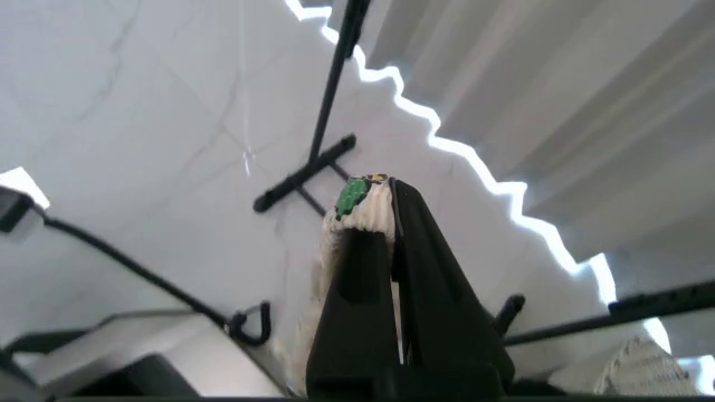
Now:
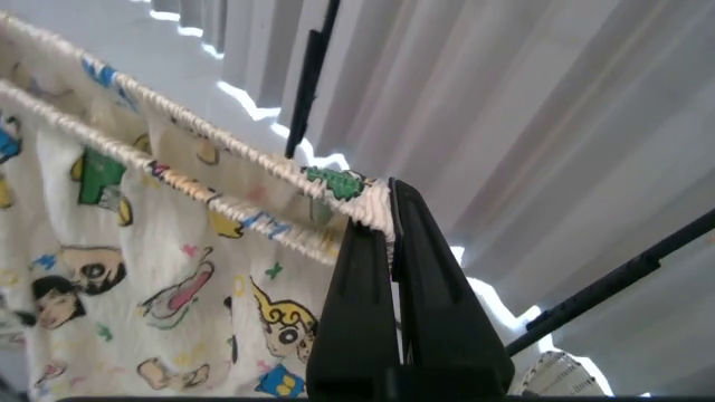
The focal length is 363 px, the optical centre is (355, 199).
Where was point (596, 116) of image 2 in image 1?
out of view
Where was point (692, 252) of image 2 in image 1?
out of view
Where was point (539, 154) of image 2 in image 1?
[659, 77]
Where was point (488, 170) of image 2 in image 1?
[582, 95]
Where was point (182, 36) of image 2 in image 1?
out of view
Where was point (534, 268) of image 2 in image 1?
[615, 216]
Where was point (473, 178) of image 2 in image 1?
[558, 104]
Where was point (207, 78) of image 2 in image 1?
out of view
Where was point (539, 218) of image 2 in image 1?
[637, 159]
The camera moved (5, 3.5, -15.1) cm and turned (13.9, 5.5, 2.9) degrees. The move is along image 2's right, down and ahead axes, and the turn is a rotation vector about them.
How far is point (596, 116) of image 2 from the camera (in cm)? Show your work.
Match in image 1: out of view, so can't triangulate
Estimated depth: about 91.9 cm
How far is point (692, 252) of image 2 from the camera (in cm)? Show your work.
Match in image 1: out of view, so can't triangulate
Estimated depth: about 90.3 cm
